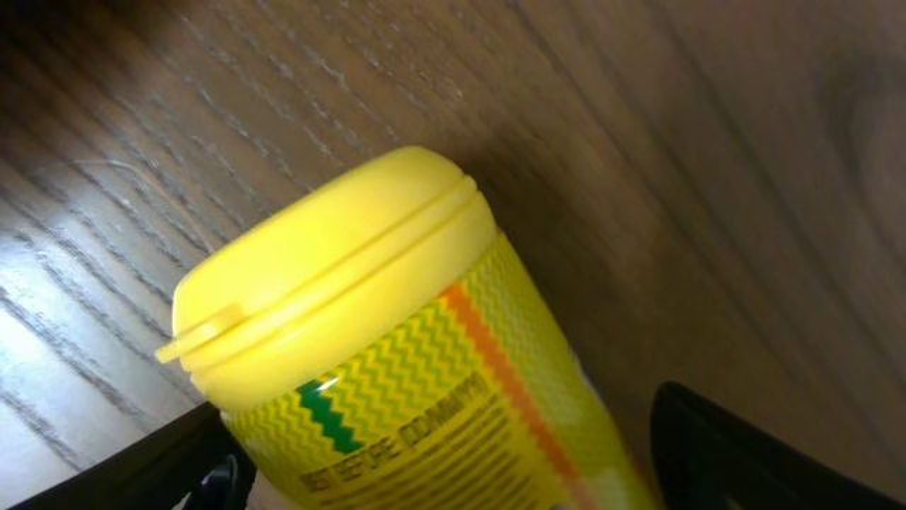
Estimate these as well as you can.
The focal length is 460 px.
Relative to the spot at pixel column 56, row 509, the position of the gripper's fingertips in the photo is higher.
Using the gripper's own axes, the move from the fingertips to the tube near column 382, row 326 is 0.8 cm left, 3.8 cm up and 2.2 cm back.
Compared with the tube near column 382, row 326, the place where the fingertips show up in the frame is lower.
